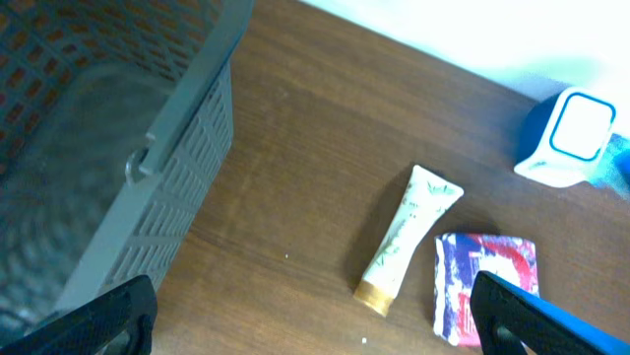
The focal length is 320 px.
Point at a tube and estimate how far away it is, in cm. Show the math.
Position in the image: (431, 193)
Edges: (372, 309), (439, 177)
Span in pixels = √((439 − 372)² + (309 − 177)²) = 148 px
Physical span ≈ 20.9 cm
Depth = focal length × physical span / span in pixels = 320 × 20.9 / 148 = 45.2 cm
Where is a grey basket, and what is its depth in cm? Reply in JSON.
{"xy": [116, 90], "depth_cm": 46.5}
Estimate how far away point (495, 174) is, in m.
0.50
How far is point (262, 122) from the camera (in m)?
0.49
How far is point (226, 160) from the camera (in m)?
0.47
